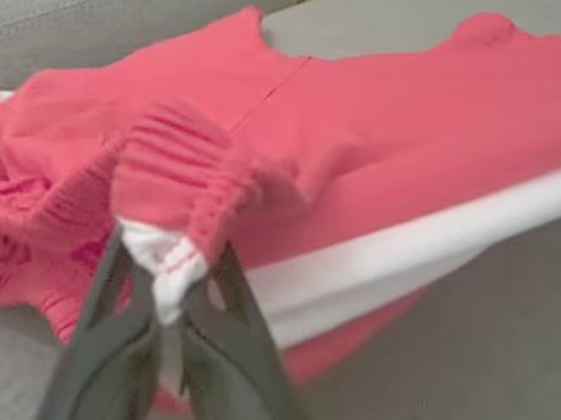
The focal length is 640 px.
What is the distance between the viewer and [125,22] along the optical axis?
506 millimetres

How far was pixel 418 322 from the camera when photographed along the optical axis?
0.214 m

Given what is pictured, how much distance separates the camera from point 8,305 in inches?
7.49

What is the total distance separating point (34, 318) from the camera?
197mm

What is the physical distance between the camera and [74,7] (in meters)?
0.477

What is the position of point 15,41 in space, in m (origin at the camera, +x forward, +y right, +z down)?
(0.448, -0.196, -0.126)

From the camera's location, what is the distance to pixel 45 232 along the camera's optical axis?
151 mm

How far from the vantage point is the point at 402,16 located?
0.421 metres

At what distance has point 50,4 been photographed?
1.533 feet

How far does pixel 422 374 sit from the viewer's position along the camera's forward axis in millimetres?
200

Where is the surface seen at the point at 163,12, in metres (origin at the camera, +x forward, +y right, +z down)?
(0.530, -0.098, -0.168)
